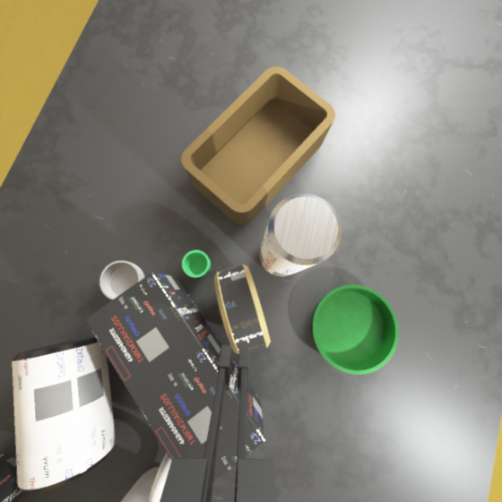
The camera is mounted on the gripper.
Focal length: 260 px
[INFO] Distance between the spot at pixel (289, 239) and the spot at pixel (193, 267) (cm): 16 centimeters
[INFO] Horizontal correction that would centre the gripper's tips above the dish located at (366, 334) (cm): 13 centimeters
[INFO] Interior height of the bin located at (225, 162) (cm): 4 centimeters
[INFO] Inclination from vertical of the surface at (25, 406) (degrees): 76 degrees
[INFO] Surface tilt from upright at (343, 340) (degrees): 90 degrees
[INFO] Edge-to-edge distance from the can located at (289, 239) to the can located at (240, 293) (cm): 2 centimeters
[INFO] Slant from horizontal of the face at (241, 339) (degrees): 34 degrees
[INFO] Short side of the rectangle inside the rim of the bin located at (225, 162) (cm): 8 centimeters
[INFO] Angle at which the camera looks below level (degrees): 81 degrees
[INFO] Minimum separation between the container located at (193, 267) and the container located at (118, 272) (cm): 5 centimeters
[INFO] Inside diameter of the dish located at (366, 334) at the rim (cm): 9 centimeters
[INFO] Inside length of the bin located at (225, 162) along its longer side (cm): 15 centimeters
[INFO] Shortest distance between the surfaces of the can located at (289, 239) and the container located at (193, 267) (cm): 6 centimeters
